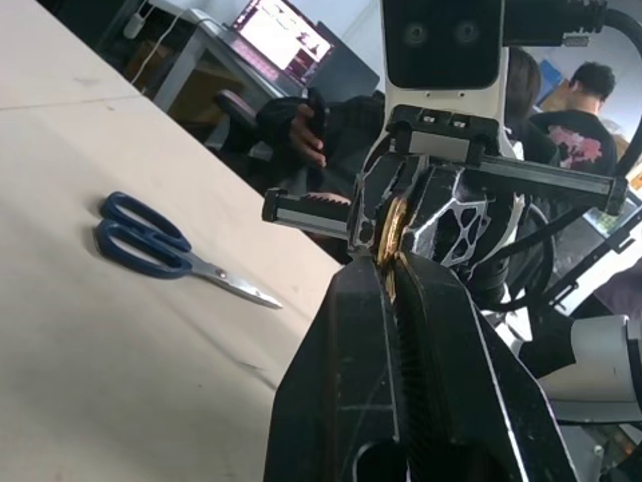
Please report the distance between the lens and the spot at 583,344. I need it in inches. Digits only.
13.4

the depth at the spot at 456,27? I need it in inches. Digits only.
6.6

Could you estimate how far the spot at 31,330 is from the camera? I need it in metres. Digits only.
0.272

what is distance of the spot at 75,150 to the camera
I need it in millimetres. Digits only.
438

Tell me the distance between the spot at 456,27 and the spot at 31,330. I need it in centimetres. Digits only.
24.7

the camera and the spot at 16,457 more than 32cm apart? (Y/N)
N

